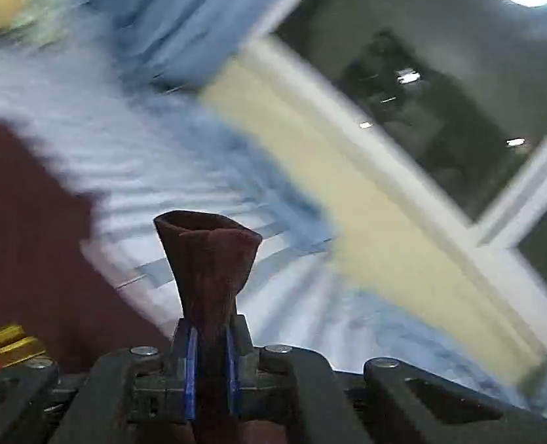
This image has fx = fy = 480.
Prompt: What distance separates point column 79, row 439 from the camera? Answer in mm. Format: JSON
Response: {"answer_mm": 61}

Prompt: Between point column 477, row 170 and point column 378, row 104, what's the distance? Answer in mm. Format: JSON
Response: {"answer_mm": 318}

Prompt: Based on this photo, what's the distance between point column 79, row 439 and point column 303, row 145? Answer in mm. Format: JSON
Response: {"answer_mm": 1122}

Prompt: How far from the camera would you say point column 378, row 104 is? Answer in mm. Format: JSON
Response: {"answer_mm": 1237}

